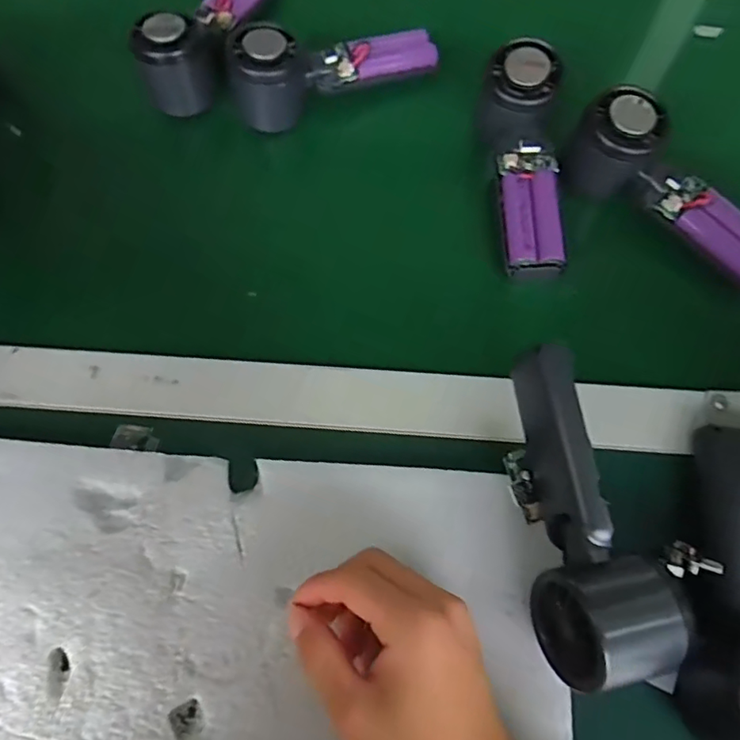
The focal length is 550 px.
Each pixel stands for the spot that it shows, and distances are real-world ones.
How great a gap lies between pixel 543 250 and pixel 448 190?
0.101 metres

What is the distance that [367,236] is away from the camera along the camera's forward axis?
0.425 metres

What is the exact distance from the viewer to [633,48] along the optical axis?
55.8 centimetres

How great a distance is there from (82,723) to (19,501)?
0.416 feet

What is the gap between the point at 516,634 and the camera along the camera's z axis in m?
0.290

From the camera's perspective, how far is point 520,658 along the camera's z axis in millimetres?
286

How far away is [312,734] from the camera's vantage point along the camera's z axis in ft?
0.900

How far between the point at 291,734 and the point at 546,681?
132 millimetres

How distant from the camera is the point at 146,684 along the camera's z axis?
0.947ft

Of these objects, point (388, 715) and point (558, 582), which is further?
point (558, 582)

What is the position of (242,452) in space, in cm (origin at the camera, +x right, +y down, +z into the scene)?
(-7.8, 5.0, 33.6)

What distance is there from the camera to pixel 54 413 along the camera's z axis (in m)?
0.347

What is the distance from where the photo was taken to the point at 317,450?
33.1cm

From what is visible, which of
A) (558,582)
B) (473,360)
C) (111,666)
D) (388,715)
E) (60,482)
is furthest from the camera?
(473,360)

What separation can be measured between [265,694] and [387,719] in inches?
3.30

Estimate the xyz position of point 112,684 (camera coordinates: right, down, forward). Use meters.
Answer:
(-0.135, 0.165, 0.289)

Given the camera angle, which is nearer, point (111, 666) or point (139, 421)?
point (111, 666)

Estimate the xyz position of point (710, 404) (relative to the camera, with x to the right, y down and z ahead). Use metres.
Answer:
(0.208, 0.021, 0.336)

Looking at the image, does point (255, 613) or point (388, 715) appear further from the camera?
point (255, 613)

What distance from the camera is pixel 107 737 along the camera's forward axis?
27.9 centimetres

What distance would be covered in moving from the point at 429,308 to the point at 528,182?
0.117m

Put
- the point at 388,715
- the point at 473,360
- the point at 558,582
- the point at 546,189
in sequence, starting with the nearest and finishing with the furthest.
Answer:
the point at 388,715 < the point at 558,582 < the point at 546,189 < the point at 473,360

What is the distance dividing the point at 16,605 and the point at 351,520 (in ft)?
0.621
